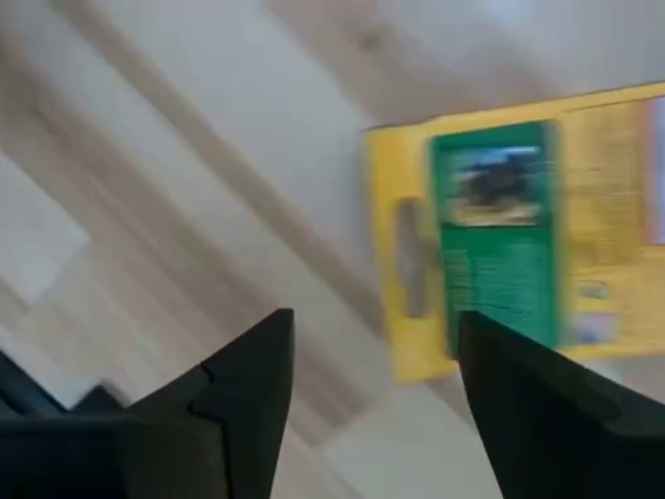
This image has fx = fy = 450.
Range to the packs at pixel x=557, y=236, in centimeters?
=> That's 11.5 cm.
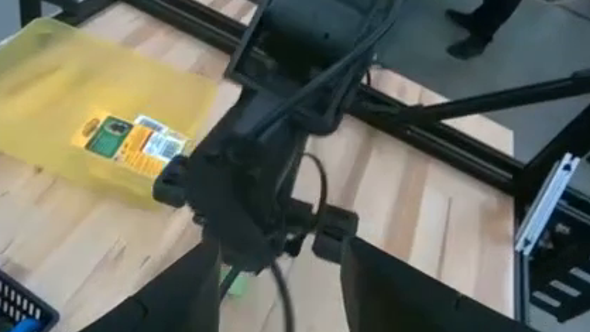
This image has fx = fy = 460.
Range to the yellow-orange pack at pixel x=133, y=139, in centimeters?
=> That's 52.1 cm.
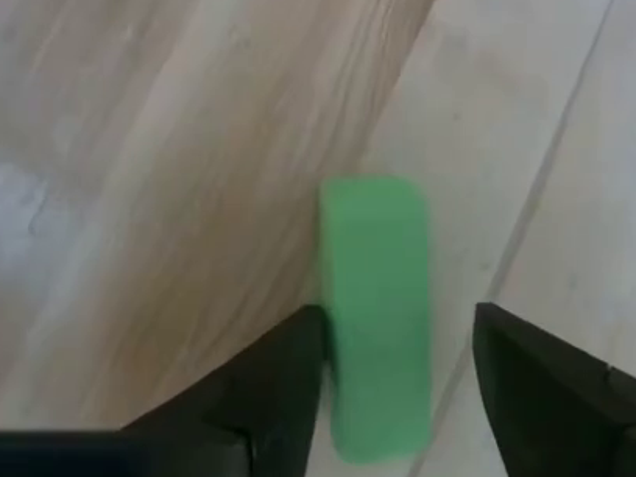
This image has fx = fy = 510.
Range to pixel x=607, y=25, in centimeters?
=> That's 9.0 cm.
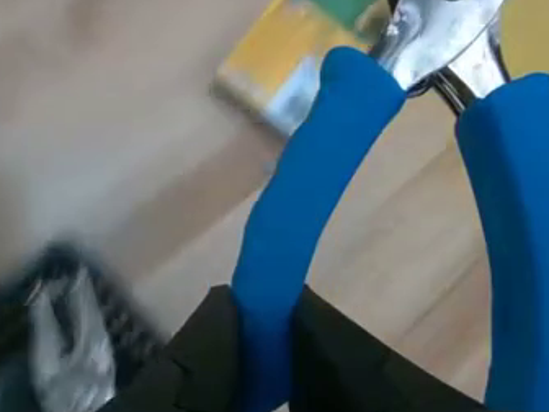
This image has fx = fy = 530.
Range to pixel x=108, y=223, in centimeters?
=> That's 23.1 cm.
